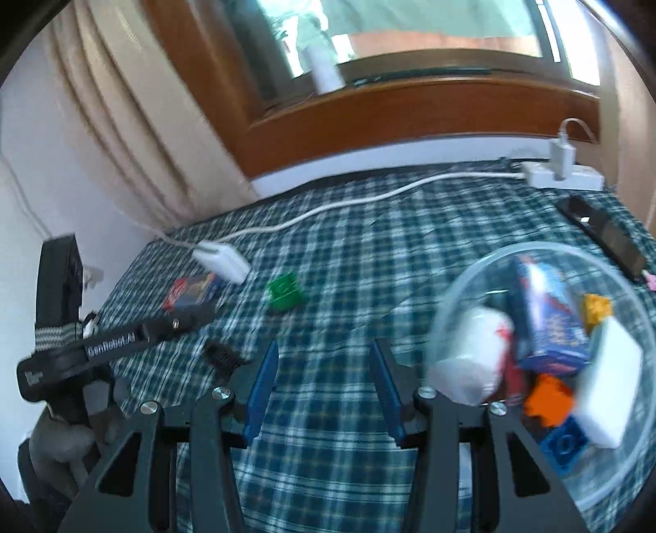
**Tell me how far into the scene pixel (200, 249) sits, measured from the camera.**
Approximately 328 millimeters.

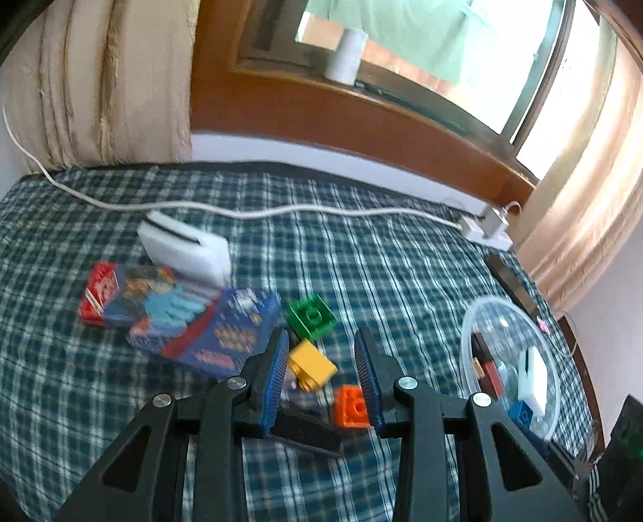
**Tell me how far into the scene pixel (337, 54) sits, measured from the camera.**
Approximately 301 millimeters.

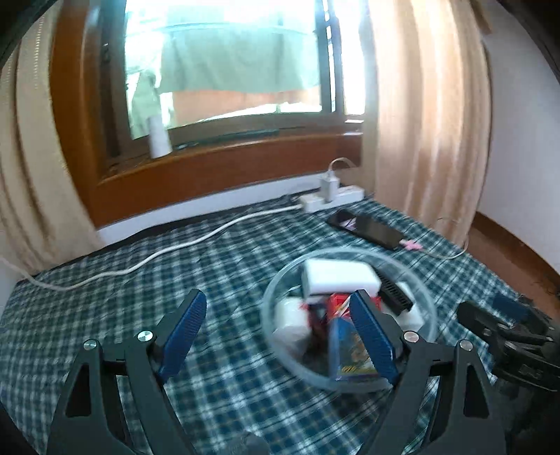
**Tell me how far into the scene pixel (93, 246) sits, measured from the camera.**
Approximately 402 millimeters.

